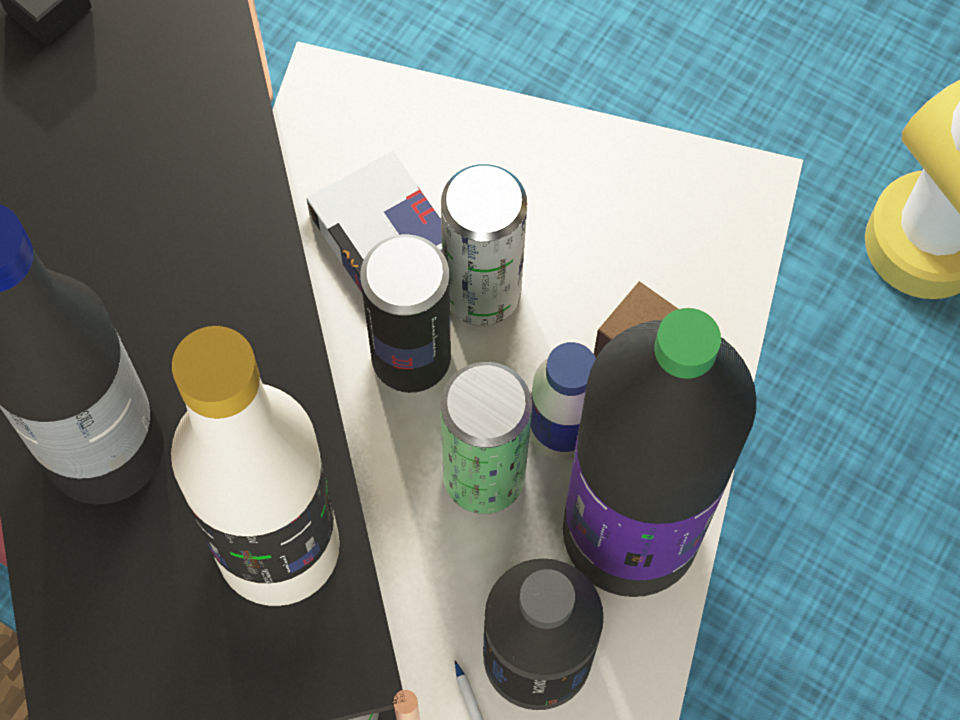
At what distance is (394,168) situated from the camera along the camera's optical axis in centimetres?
116.8

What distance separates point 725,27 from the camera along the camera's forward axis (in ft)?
4.08

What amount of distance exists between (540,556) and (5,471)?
37.1 cm

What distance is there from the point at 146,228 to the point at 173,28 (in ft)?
0.41

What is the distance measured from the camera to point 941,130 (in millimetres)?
1036

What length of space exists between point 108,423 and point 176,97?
0.788ft

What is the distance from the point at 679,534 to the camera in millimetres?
963

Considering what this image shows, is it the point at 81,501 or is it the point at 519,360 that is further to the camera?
the point at 519,360

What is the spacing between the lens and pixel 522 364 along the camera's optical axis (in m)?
1.14

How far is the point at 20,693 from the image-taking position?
184.5cm

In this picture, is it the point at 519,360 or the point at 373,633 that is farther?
the point at 519,360

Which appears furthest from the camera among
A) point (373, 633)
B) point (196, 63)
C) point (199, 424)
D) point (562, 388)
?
point (562, 388)

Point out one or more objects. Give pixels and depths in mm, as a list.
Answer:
- bottle [560,399]: 1036 mm

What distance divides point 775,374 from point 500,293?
19.4 cm

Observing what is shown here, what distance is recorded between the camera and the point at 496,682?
103.5 centimetres

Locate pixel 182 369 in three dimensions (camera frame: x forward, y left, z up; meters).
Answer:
(0.621, 0.108, -0.003)

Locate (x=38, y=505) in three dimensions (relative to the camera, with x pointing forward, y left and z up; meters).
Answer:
(0.842, 0.217, -0.072)

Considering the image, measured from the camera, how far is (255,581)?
30.89 inches
